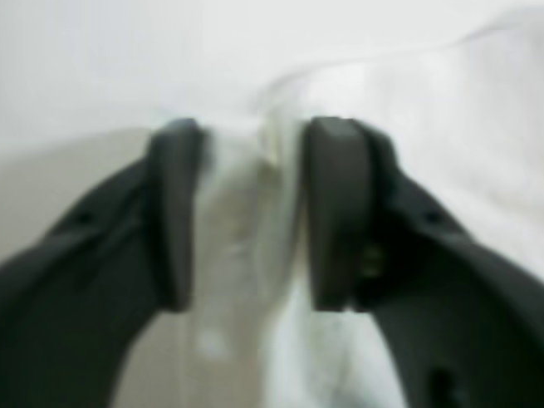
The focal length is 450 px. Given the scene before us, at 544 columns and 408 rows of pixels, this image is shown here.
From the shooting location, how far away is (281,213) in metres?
0.111

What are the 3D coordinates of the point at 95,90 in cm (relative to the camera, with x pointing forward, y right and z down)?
(11.7, -4.7, -3.0)

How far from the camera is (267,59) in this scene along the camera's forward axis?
11.4 centimetres

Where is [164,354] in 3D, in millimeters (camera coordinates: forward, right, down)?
(123, -29, 40)

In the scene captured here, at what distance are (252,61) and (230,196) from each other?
0.035 meters

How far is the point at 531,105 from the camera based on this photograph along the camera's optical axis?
4.40 inches

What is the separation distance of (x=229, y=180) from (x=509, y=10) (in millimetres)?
81

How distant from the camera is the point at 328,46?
0.369ft

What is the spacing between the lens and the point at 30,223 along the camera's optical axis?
4.77 inches

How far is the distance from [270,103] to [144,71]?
34 millimetres

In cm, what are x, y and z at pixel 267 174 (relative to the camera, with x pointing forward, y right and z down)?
(11.1, -0.1, -0.7)

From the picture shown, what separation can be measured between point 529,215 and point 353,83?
0.181ft

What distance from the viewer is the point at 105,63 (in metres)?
0.117

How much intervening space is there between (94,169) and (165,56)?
0.035 meters

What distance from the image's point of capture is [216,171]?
4.44 inches

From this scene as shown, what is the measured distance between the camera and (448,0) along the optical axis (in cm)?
11.0

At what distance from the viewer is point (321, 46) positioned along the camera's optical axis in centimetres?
11.3
